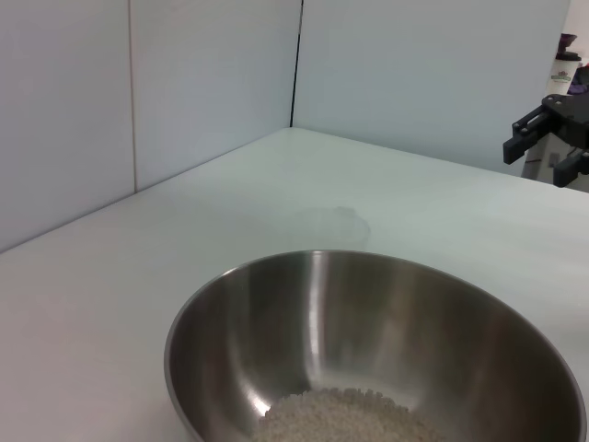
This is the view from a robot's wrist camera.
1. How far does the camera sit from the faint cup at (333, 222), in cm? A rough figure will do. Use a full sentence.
The faint cup at (333, 222) lies at roughly 66 centimetres from the camera.
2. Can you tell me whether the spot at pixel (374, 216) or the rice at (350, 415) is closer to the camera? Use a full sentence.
Out of the spot at pixel (374, 216) and the rice at (350, 415), closest to the camera is the rice at (350, 415).
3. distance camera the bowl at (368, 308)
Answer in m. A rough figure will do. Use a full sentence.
In this image, the depth of the bowl at (368, 308) is roughly 0.42 metres.
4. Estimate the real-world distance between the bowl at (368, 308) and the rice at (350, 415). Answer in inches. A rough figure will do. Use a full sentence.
The distance separating the bowl at (368, 308) and the rice at (350, 415) is roughly 3 inches.
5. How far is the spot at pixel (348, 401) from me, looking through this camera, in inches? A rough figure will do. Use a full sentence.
Relative to the camera, the spot at pixel (348, 401) sits at a depth of 15 inches.
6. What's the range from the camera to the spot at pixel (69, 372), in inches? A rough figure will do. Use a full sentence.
The distance between the lens and the spot at pixel (69, 372) is 16 inches.
